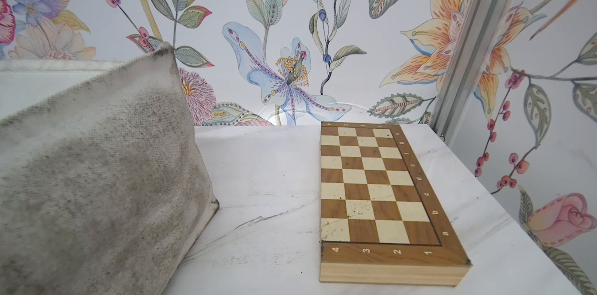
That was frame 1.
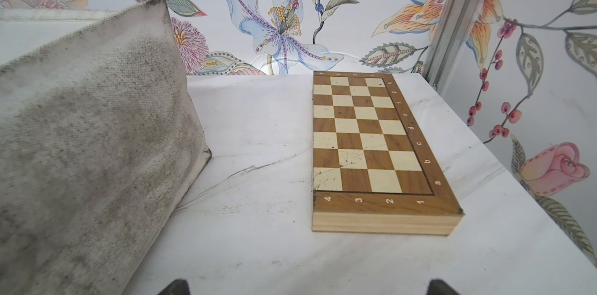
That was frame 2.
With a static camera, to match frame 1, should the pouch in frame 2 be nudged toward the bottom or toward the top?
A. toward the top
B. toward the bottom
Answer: B. toward the bottom
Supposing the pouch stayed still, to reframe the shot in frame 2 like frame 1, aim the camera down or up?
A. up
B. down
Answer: A. up
